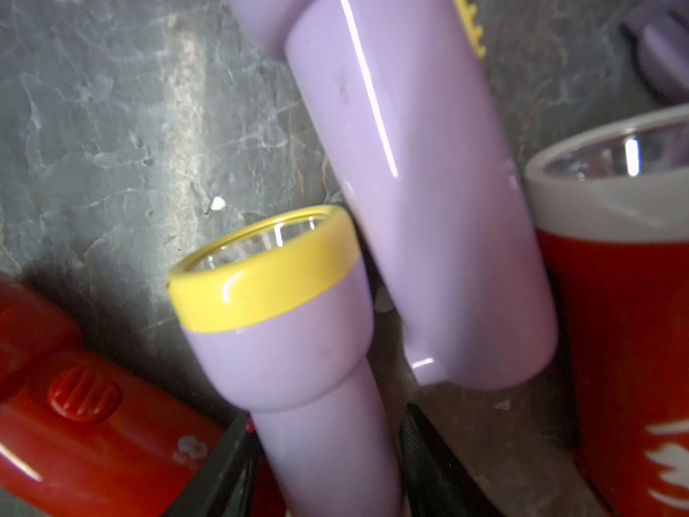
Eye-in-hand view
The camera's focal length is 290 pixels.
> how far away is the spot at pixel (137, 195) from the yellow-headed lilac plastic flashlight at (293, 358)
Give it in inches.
My estimate is 2.9 inches.
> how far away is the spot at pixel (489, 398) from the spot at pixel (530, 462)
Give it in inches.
My estimate is 1.3 inches.
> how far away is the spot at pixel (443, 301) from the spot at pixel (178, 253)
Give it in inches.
My estimate is 3.3 inches.
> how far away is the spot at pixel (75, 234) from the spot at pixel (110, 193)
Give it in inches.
My estimate is 0.8 inches.
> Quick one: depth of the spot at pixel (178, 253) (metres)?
Approximately 0.093 metres.
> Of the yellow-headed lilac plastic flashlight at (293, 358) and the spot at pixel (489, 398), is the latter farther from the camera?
Yes.
